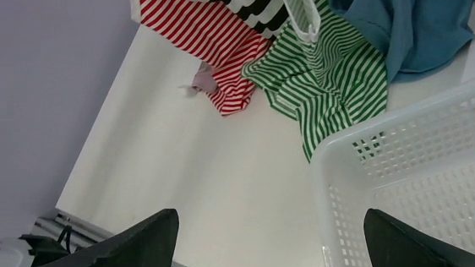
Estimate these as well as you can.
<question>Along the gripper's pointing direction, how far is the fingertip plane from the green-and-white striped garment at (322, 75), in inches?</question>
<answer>10.5 in or so.</answer>
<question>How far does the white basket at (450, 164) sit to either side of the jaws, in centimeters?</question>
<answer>From here, 21.4 cm right.</answer>
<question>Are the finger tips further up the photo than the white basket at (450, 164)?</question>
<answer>No.</answer>
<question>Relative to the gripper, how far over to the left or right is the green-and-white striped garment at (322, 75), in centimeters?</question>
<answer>6.2 cm right, roughly.</answer>
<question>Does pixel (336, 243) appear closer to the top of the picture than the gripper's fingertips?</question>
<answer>No.</answer>
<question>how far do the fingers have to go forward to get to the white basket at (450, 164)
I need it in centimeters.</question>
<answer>The white basket at (450, 164): 18.1 cm.</answer>
